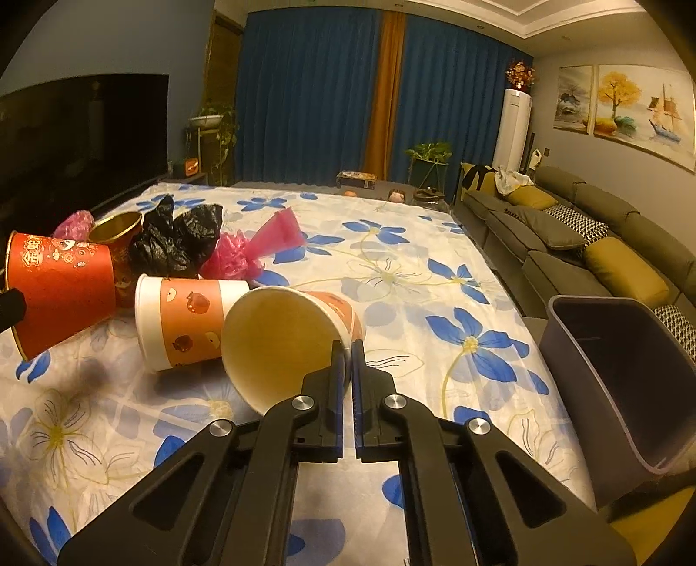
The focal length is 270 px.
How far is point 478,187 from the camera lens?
2.313 m

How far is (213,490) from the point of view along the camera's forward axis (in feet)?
0.143

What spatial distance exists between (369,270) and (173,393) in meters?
0.243

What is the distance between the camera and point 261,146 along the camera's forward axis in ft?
9.522

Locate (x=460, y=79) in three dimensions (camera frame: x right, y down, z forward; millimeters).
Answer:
(1346, -2429, 2264)

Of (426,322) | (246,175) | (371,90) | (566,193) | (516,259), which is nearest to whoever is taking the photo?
(426,322)

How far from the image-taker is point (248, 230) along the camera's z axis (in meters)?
0.381

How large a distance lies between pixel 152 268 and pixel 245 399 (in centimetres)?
14.1

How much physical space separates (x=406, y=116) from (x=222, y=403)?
10.809ft

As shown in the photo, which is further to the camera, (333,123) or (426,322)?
(333,123)

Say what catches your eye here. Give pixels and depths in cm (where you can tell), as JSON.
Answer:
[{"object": "black bag", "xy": [174, 244], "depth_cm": 19.9}, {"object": "grey trash bin", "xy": [622, 379]}, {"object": "grey sofa", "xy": [562, 274], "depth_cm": 103.3}, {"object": "orange-and-white paper cup", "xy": [279, 340], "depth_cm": 14.1}]

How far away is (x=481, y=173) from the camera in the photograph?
2.273m

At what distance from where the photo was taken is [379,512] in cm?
10.7

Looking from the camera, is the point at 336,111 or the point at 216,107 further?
the point at 336,111

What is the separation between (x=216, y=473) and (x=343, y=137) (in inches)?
129.32

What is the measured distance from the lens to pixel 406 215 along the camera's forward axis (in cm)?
50.5

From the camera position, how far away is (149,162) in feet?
4.556

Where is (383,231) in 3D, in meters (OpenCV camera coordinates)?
(0.059, -0.086, 0.422)
